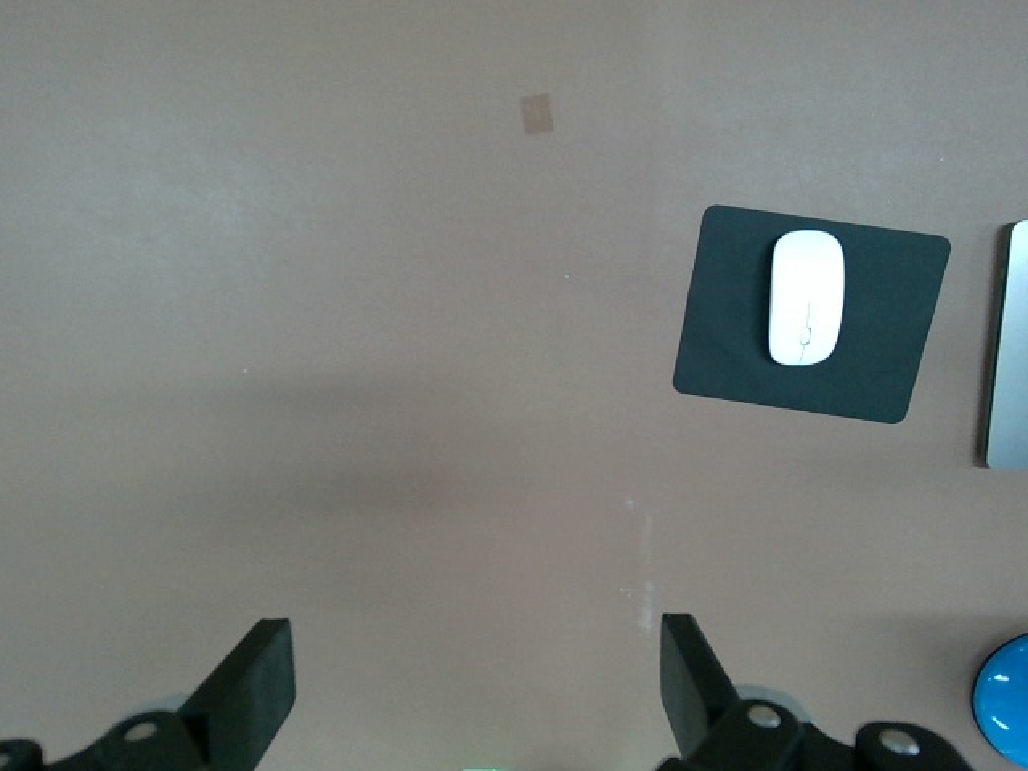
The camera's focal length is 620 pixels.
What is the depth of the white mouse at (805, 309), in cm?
51.0
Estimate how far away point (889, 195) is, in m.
0.512
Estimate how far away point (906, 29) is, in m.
0.488
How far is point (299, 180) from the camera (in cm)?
53.7
